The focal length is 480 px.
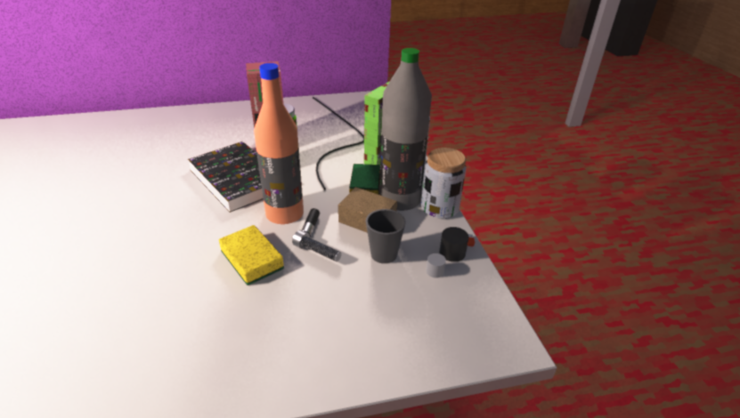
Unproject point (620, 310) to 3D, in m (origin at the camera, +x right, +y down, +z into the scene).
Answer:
(0.838, 0.341, 1.627)

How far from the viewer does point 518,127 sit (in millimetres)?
2655

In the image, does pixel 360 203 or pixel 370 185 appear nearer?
pixel 360 203

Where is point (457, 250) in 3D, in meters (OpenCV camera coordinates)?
(0.153, 0.072, 0.848)

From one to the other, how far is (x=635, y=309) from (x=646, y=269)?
22.9 cm

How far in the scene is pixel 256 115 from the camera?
108.5cm

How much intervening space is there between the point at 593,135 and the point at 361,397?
238.2 centimetres

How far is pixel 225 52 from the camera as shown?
4.317 feet

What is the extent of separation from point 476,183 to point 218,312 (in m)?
1.645

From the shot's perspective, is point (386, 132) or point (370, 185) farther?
point (370, 185)

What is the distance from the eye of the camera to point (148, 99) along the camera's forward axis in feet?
4.408

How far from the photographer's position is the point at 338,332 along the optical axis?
737 mm

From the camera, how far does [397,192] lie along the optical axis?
0.956 m

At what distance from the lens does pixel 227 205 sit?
0.964 m

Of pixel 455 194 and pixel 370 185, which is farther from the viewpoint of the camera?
pixel 370 185

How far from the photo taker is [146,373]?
2.209 feet

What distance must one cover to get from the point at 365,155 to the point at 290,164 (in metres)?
0.273

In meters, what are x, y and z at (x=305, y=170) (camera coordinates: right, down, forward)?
(-0.145, -0.087, 1.094)

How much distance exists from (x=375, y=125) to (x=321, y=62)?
0.452m

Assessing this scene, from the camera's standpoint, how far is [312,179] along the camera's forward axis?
106.6 cm

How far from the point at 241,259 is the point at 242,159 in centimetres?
32.7
